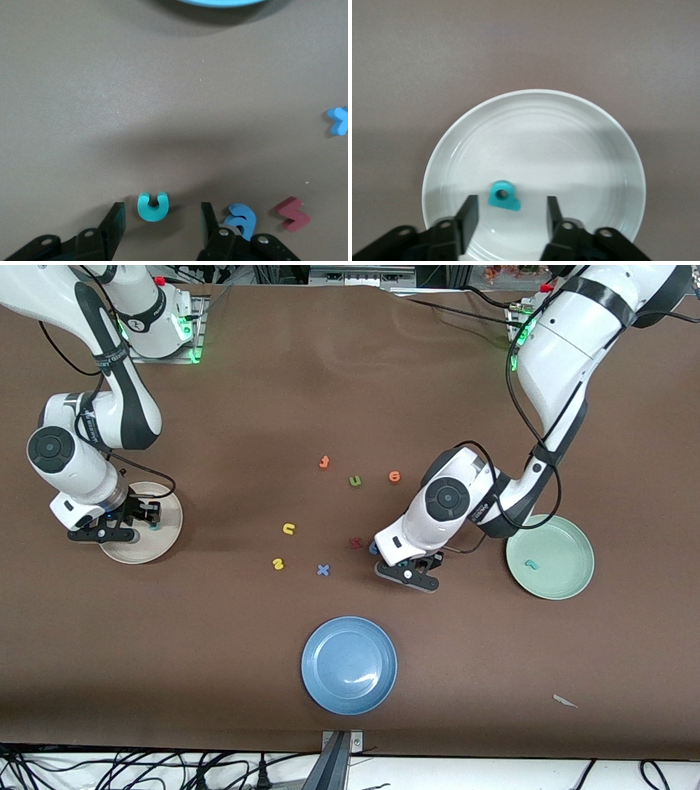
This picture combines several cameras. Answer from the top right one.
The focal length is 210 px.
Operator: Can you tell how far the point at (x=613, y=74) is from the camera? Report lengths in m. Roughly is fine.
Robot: ~0.20 meters
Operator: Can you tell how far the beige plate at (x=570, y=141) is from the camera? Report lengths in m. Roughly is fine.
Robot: ~0.20 meters
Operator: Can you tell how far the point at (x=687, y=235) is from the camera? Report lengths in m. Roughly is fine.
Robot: ~0.22 meters
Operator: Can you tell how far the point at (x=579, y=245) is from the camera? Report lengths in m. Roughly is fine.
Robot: ~0.10 meters
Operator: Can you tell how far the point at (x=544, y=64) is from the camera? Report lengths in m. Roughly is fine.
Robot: ~0.19 meters
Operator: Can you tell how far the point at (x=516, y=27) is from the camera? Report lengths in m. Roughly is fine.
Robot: ~0.19 meters
